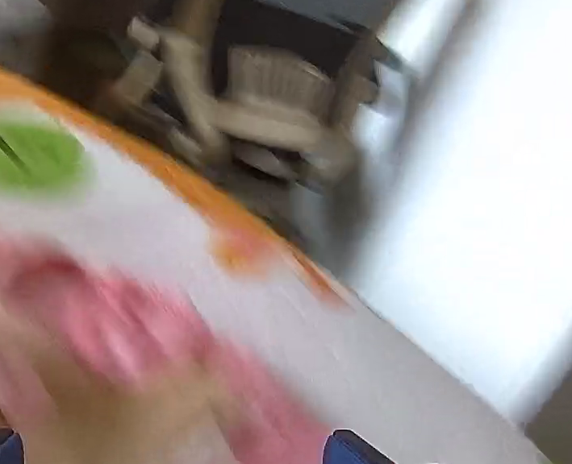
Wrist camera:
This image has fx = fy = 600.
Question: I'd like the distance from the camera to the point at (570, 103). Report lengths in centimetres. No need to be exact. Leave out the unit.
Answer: 75

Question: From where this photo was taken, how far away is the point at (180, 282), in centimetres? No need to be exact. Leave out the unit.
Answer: 38

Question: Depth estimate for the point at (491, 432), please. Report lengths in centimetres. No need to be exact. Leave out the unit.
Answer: 35

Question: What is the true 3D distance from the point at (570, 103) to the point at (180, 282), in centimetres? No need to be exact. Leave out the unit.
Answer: 63

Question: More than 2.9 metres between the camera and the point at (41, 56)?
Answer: no

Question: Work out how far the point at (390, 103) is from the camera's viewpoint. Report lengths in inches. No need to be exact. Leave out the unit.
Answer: 56

